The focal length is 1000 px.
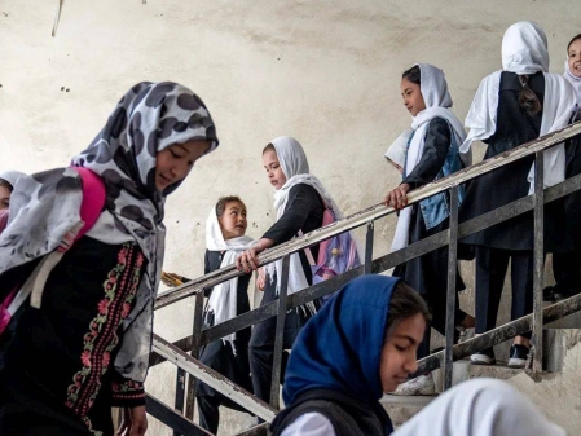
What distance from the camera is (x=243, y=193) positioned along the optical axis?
22.8 ft

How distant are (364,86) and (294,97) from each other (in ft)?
1.62

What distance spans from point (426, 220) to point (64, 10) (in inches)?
154

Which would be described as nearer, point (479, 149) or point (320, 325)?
point (320, 325)

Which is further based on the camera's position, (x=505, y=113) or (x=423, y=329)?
(x=505, y=113)

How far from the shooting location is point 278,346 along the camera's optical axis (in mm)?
4094

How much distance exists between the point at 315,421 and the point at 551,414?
193 cm

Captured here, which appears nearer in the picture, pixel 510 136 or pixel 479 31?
pixel 510 136

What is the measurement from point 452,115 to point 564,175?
629 mm

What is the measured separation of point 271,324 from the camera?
15.9 ft

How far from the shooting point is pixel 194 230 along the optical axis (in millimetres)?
6988

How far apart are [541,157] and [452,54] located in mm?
2763

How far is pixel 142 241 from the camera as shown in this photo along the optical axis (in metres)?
2.58

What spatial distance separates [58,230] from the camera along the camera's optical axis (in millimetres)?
2411

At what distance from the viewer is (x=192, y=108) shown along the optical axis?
8.38ft

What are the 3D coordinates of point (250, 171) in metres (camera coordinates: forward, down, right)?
(6.98, -0.33, -0.28)

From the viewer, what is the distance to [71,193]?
247 centimetres

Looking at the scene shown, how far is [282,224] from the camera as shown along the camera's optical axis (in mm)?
4680

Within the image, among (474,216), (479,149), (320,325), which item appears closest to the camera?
(320,325)

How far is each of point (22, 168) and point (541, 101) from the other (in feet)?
13.2

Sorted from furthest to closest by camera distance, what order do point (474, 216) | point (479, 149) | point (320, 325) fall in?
point (479, 149), point (474, 216), point (320, 325)

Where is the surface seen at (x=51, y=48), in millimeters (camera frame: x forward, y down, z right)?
(7325, -1251, -1766)

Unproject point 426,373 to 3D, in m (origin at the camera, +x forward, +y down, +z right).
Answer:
(4.11, 0.64, 0.56)
